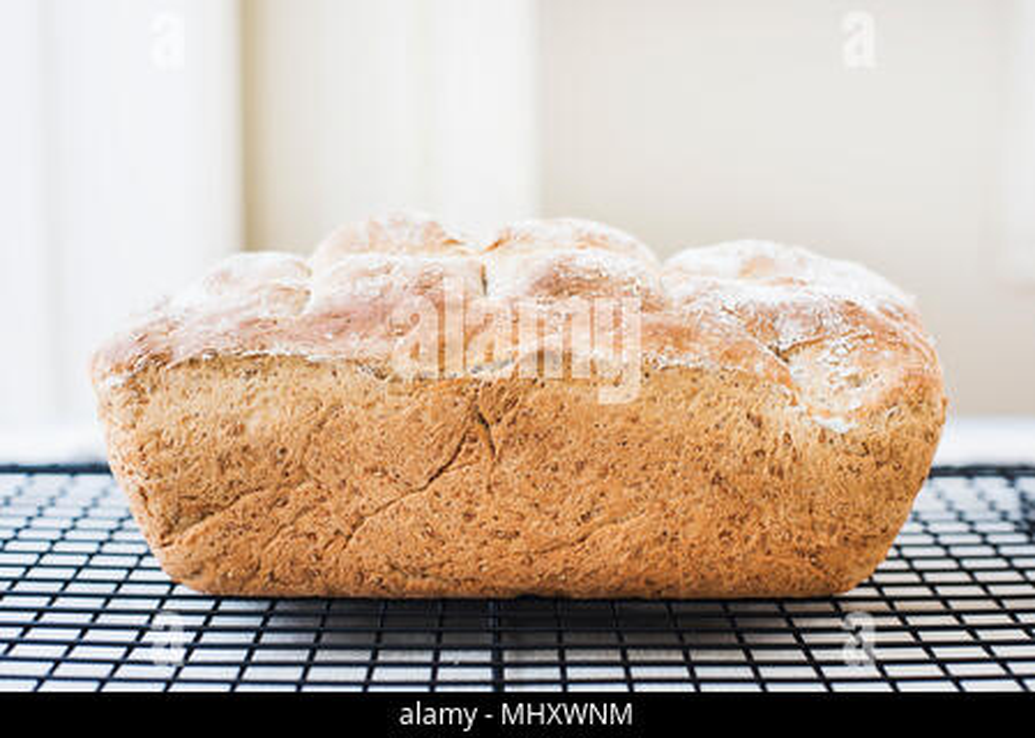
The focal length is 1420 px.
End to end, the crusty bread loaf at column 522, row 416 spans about 22.5 cm.
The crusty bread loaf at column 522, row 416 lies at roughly 37.7 cm from the camera.
